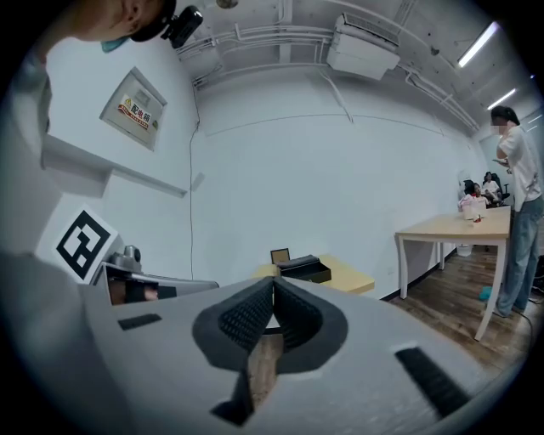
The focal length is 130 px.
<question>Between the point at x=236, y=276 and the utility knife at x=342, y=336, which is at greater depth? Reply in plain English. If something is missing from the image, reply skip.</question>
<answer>skip</answer>
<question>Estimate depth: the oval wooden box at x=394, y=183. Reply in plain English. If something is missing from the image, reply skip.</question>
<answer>skip</answer>
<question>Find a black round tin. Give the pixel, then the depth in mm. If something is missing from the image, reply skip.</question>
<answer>skip</answer>
